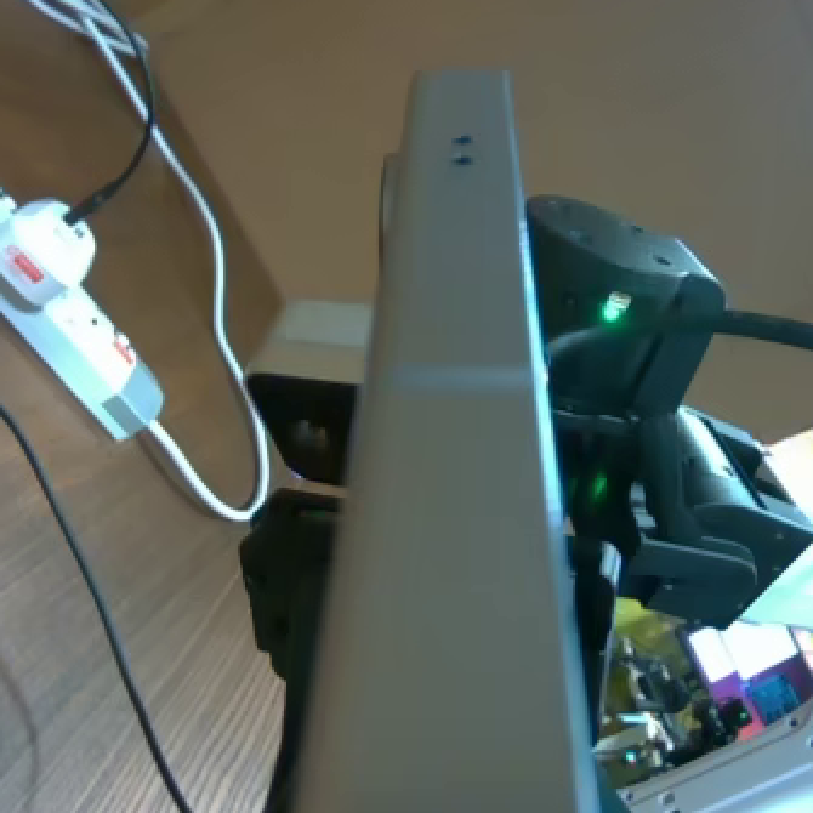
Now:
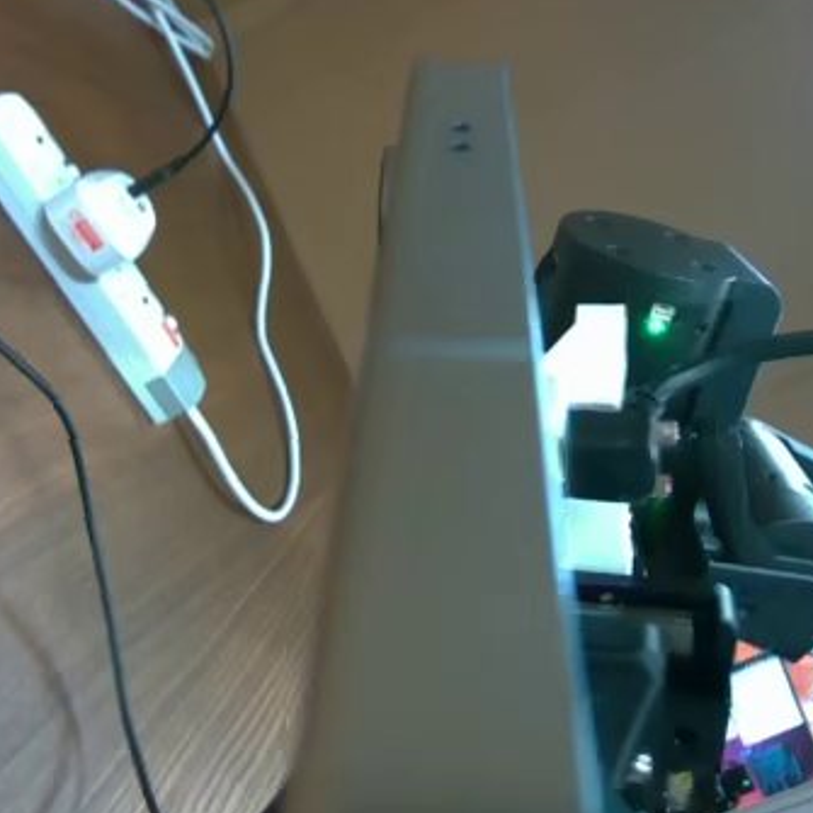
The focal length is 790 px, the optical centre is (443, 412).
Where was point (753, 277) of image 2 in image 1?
moved
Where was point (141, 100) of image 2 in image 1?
[77, 113]
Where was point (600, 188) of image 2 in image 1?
[546, 157]
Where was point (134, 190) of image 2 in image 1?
[70, 218]
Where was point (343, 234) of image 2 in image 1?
[296, 223]
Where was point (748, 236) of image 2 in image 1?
[696, 194]
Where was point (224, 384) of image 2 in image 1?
[183, 394]
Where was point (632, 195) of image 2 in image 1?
[578, 162]
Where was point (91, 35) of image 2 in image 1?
[17, 52]
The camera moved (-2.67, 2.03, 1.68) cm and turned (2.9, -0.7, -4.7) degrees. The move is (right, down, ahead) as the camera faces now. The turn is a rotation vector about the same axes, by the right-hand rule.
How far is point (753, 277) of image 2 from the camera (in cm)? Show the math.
Match in image 1: it moved, so can't triangulate
Depth ≈ 23.8 cm
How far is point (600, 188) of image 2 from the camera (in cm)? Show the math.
Match in image 1: (546, 157)
Lens distortion: small
Without the rotation = (546, 157) rotated by (-2.9, 0.7, 4.7) degrees = (573, 210)
Shift in x = 573 − 600 = -27 px
Pixels from centre = 573 − 443 = 130 px
Depth = (focal length × move right − pixels from centre × move ahead) / shift = (790 × (-2.67) − 130 × 1.68) / (-27) = (-2109.3 − 218.4) / (-27) = -2327.7 / (-27) = 86.2 cm
